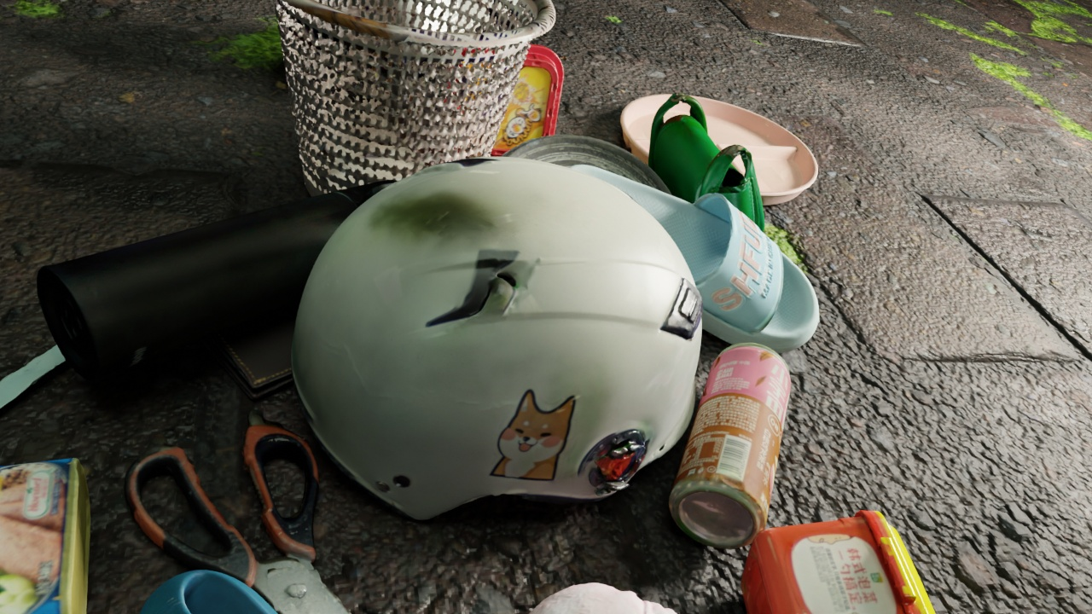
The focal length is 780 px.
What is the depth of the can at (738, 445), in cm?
51.5
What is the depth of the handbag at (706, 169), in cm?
72.5
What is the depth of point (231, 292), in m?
0.473
